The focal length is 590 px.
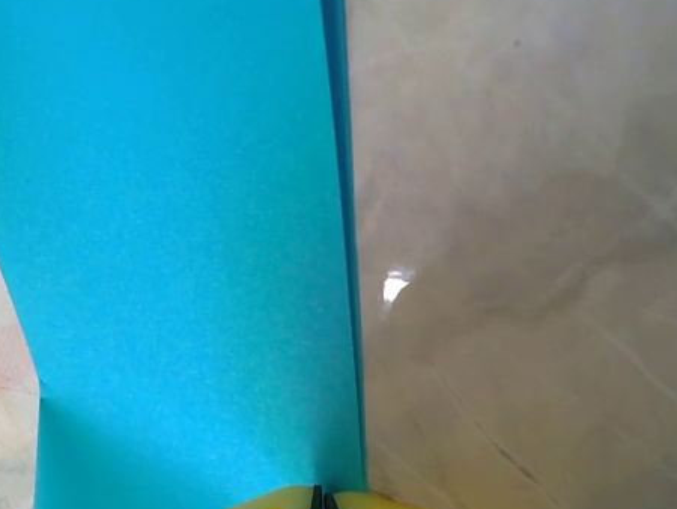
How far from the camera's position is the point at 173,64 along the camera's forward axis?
6.9cm

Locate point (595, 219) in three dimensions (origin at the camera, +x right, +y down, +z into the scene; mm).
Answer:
(21, -3, 49)

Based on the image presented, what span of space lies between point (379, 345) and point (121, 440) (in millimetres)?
84

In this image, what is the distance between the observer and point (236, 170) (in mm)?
70

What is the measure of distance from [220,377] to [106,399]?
46 millimetres

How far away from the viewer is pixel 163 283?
91 millimetres

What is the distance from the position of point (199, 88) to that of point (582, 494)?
0.200 feet

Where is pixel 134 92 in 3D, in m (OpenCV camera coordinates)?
(-0.026, -0.020, 0.076)

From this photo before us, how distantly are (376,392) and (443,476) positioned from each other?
1.3 cm

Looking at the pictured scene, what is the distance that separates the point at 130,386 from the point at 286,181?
0.068 metres

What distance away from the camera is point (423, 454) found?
73 millimetres

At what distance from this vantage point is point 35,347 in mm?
136

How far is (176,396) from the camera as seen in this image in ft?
0.340

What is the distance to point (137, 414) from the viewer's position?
4.61 inches

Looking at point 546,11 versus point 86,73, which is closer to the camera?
point 546,11

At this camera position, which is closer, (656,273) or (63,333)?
(656,273)

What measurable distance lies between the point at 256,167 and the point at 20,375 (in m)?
0.125

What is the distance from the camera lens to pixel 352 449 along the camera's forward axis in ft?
0.261

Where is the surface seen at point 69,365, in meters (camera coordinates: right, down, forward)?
(-0.060, 0.025, 0.128)

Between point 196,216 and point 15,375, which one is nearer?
point 196,216

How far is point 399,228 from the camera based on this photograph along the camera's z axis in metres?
0.061

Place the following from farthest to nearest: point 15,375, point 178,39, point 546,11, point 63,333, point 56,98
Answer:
point 15,375 > point 63,333 > point 56,98 > point 178,39 > point 546,11

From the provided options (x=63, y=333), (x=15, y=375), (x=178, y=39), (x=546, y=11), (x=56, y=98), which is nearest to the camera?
(x=546, y=11)
